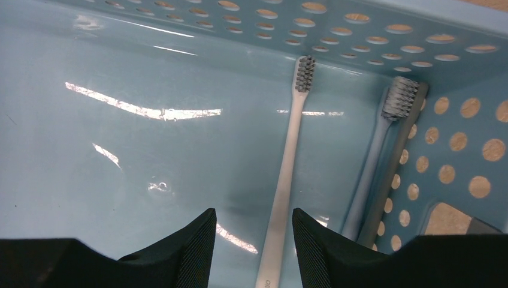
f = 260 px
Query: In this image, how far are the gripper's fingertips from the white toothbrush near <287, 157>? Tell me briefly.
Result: Something like 39 mm.
